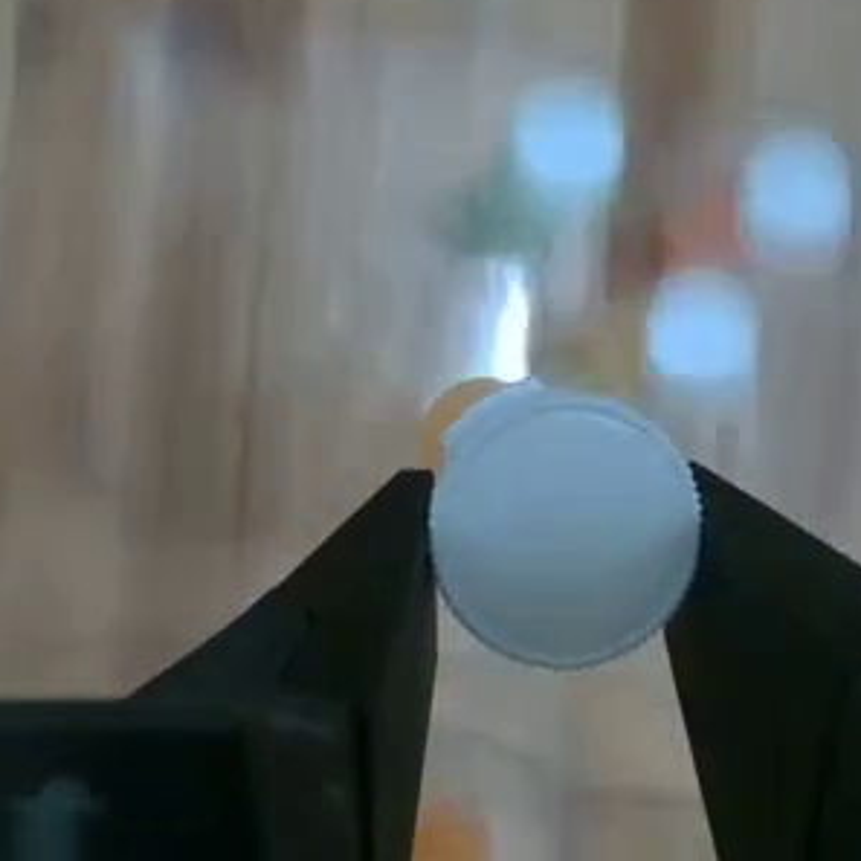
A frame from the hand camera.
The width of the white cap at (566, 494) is 2.5 centimeters.
